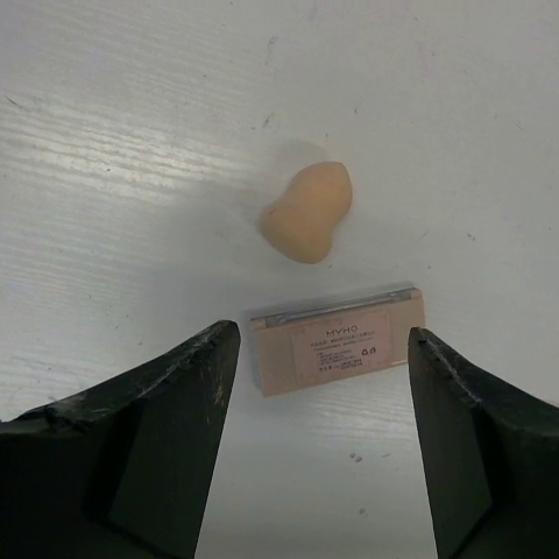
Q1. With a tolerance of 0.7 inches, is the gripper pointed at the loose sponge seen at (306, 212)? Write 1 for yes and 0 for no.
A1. 0

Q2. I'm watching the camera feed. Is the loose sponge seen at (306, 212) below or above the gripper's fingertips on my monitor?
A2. above

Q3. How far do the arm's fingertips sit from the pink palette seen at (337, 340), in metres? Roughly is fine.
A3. 0.12 metres

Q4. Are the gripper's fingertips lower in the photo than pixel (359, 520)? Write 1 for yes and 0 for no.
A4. 0

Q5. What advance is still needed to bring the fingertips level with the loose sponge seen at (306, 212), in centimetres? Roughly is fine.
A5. 9 centimetres

